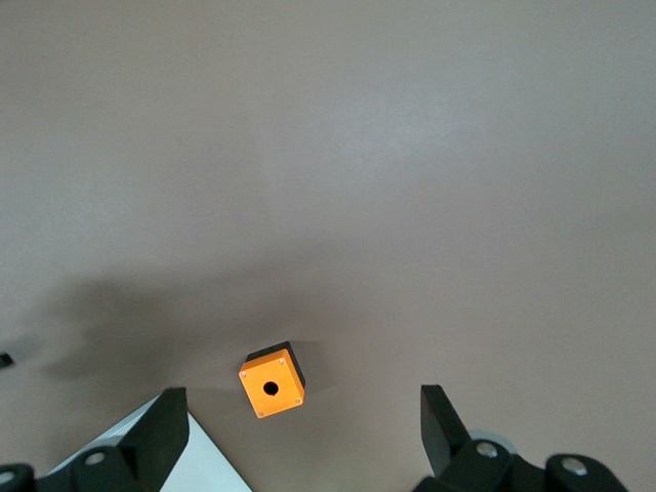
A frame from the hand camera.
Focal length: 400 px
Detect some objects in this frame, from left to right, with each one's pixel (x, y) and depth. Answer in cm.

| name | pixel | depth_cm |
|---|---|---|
| small black object | [5, 360] | 63.4 |
| white board | [201, 465] | 63.4 |
| orange and black box | [273, 380] | 56.7 |

